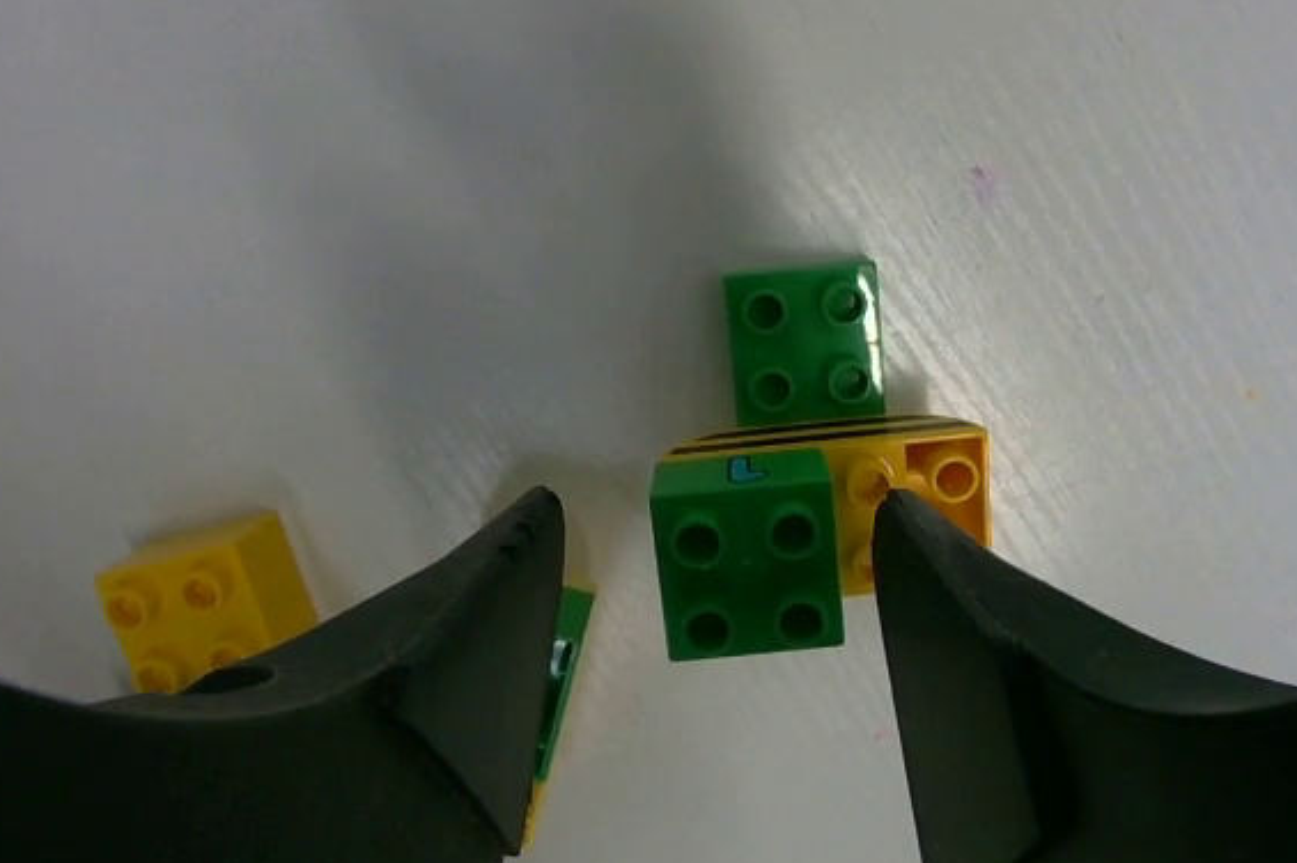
In a left-right flipped copy of this picture, which side would the yellow lego located at (210, 597) be on relative to the green brick located at (742, 524), right or left?
[1] right [2] left
-> 1
One statement says the yellow lego located at (210, 597) is right of the image centre; another says it is left. Which should be accepted, the first or the second?
[1] the first [2] the second
-> 2
If the picture loses rows of pixels from its bottom, does the green lego located at (802, 322) outlast the yellow lego located at (210, 597)?
[1] yes [2] no
-> 1
Measuring in pixels up from the bottom edge of the photo, is the green lego located at (802, 322) at a lesser height than the yellow lego located at (210, 597)?
[1] no [2] yes
-> 1
